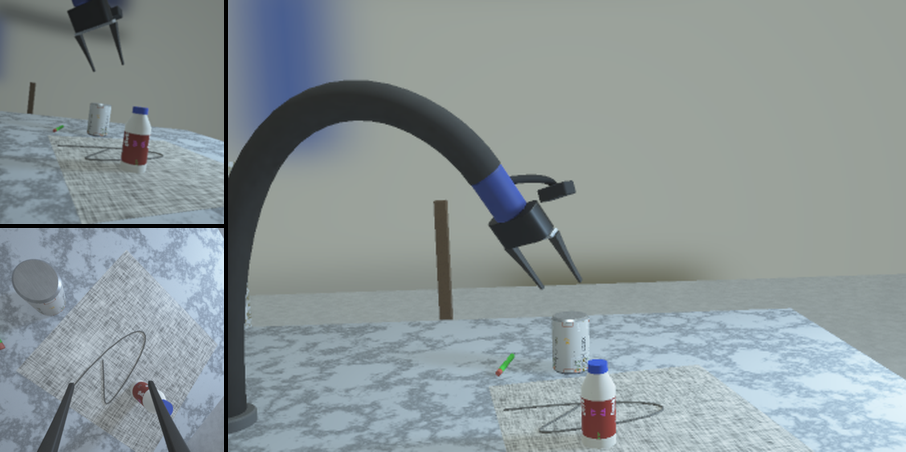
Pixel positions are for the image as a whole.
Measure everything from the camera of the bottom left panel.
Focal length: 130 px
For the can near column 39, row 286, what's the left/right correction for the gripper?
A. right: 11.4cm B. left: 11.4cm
B. left: 11.4cm
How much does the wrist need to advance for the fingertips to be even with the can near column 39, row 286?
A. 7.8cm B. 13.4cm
B. 13.4cm
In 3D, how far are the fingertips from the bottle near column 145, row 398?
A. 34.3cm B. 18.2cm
B. 18.2cm
